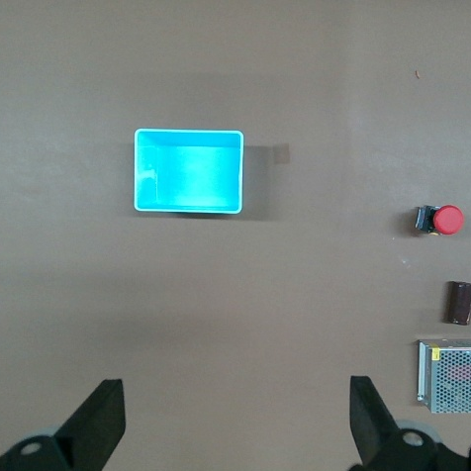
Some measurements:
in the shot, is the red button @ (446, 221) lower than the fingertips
No.
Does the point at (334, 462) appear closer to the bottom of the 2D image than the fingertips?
Yes.
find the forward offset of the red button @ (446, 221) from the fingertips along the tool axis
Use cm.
33.9cm.
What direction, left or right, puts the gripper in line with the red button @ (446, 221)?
Right.
